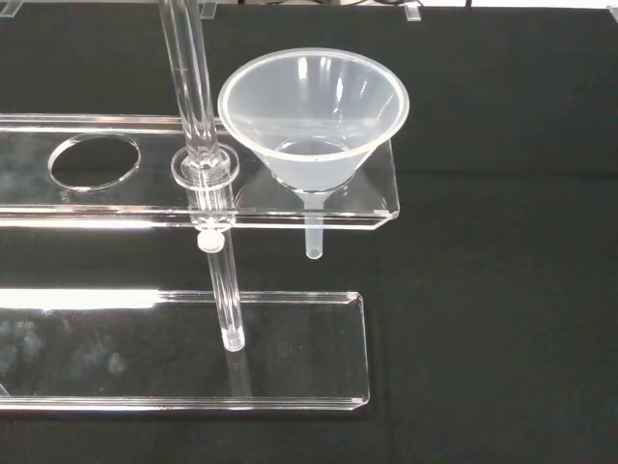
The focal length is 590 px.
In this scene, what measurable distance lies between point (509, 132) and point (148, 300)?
402 mm

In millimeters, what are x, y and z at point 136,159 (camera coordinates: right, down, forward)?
(-94, -40, 319)

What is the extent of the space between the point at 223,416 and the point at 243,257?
14.1 cm

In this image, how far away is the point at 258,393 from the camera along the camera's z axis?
1.364 ft

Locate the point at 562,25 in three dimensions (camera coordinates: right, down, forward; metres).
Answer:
(0.325, -0.270, 0.773)

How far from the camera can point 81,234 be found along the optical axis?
20.19 inches

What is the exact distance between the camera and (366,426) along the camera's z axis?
0.40 metres

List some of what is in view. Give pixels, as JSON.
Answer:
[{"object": "clear stand", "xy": [116, 324]}]

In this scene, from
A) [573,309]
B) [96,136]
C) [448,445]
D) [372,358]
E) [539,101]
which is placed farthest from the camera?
[539,101]

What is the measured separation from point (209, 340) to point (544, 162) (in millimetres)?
373

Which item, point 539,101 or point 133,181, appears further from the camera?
point 539,101

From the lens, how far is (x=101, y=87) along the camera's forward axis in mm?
658

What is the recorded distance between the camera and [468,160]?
23.22 inches

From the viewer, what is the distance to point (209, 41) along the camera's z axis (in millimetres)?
727

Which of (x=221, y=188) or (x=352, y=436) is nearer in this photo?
(x=221, y=188)

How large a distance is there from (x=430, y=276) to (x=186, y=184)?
26.0 cm

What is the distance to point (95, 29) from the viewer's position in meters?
0.74

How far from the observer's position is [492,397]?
420 millimetres
